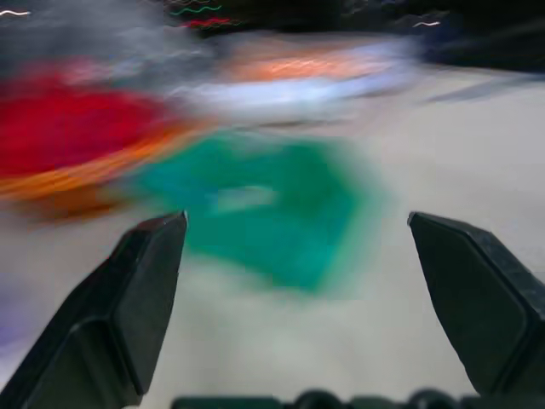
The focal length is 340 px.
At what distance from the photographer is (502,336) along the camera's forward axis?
64 millimetres

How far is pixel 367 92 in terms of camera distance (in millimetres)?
491

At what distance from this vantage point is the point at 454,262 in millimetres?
80

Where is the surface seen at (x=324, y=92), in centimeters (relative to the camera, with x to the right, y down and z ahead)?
(6.7, -14.6, 43.0)

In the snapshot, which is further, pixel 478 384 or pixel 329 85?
pixel 329 85

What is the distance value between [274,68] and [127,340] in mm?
500

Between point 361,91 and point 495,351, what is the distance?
0.471m

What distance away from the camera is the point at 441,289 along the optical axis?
86 mm

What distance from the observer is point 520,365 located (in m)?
0.061

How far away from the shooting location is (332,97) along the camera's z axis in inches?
16.96

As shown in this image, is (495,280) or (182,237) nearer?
(495,280)

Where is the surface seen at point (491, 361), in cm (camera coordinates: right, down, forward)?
(4.4, 3.1, 6.7)

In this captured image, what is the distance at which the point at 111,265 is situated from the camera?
68 millimetres

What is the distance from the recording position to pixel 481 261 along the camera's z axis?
7.0 centimetres

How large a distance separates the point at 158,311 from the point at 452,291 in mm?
70

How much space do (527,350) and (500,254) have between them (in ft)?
0.063

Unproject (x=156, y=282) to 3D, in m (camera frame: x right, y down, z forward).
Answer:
(-0.027, 0.017, 0.076)

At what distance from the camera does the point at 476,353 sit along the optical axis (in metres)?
0.071

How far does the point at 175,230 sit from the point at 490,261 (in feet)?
0.247

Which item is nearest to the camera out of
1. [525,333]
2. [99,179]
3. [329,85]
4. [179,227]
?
[525,333]

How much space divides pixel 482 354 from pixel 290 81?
0.425m

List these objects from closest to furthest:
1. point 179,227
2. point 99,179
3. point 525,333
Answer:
point 525,333
point 179,227
point 99,179

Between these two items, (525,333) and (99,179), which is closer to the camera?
(525,333)
